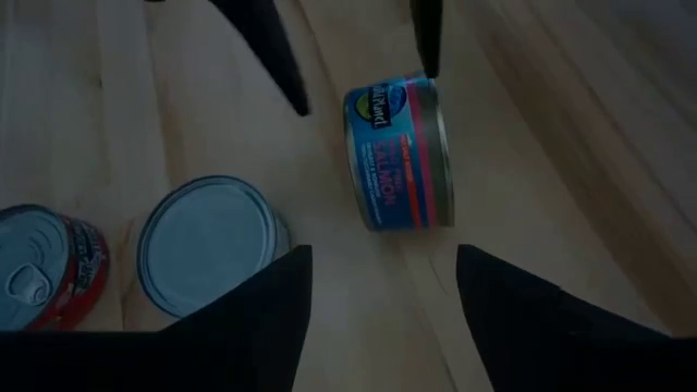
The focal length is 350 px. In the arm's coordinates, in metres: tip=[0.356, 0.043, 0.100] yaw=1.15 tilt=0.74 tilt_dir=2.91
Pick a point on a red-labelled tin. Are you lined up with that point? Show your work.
Red-labelled tin: at (54, 252)
Spot straight below the gripper: (400, 293)
Error right in the image ≈ -0.209 m
Error up in the image ≈ 0.023 m
Image right, in the arm's axes = (cos(yaw), sin(yaw)) = (cos(1.15), sin(1.15)) = (0.408, 0.913)
Image up, in the arm's axes = (-sin(yaw), cos(yaw)) = (-0.913, 0.408)
Move = error right · image right + error up · image up = -0.209 · (0.408, 0.913) + 0.023 · (-0.913, 0.408) = (-0.106, -0.181) m
Target = tip + move = (0.356, 0.043) + (-0.106, -0.181) = (0.250, -0.138) m
Distance to move = √((-0.106)² + (-0.181)²) = 0.210 m
Lined up (within 0.02 m)? 0.210 ≥ 0.02, so no
